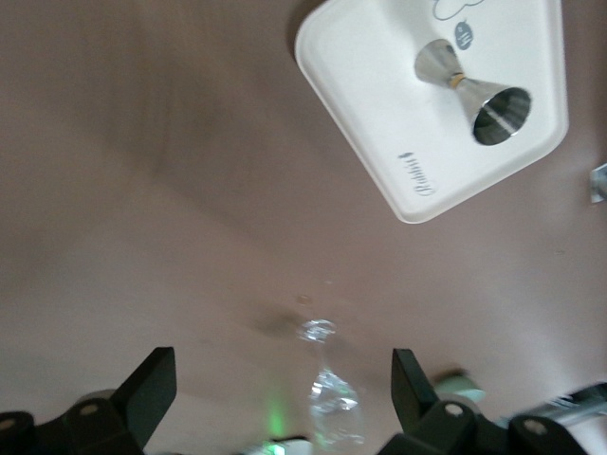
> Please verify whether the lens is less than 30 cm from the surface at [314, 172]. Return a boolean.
False
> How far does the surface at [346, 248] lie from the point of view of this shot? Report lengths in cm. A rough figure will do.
53 cm.
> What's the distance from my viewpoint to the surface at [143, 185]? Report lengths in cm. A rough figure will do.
39 cm.
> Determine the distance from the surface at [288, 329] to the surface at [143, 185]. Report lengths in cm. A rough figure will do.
38 cm.
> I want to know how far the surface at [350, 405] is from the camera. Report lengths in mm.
580 mm.
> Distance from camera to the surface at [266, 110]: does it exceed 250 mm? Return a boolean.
True
